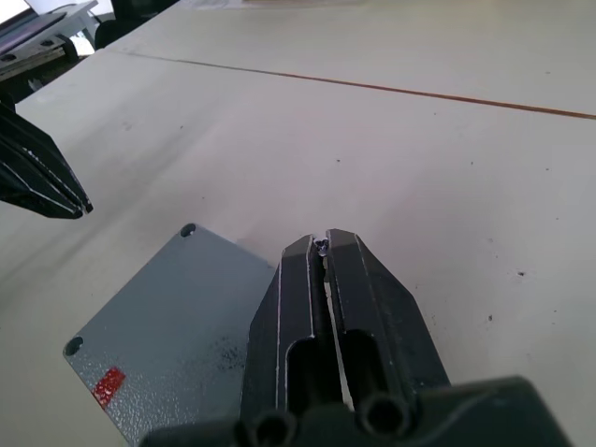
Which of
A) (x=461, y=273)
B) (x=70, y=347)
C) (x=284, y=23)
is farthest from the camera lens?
(x=284, y=23)

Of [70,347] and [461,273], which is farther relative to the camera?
[461,273]

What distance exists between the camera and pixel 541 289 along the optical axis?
0.152 metres

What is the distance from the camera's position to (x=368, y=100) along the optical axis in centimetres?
26.3

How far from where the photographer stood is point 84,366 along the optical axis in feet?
0.374

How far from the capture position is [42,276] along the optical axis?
216mm

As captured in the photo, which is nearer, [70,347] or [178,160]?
[70,347]

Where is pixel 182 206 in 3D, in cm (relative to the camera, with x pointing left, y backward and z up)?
(7.2, -22.9, 1.1)

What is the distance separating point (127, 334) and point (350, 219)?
119 mm

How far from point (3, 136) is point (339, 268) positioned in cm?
15.6

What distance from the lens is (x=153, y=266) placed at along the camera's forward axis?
0.133m

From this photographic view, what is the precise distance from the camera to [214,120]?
0.953 feet

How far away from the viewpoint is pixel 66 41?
0.598ft

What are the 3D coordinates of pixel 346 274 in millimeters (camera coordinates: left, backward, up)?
(-10, -73, -10)

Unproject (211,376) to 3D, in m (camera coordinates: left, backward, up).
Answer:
(0.026, -0.110, -0.046)

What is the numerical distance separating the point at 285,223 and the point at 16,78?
140 mm

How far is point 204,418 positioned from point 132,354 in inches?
1.21

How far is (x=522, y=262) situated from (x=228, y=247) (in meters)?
0.128

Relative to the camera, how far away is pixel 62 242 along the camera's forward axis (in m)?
0.232

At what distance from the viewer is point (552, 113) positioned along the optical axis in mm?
219

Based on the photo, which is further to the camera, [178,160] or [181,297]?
[178,160]

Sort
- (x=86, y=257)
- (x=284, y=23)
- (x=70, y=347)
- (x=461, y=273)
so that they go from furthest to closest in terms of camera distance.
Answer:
(x=284, y=23)
(x=86, y=257)
(x=461, y=273)
(x=70, y=347)

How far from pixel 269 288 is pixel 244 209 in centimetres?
13.8
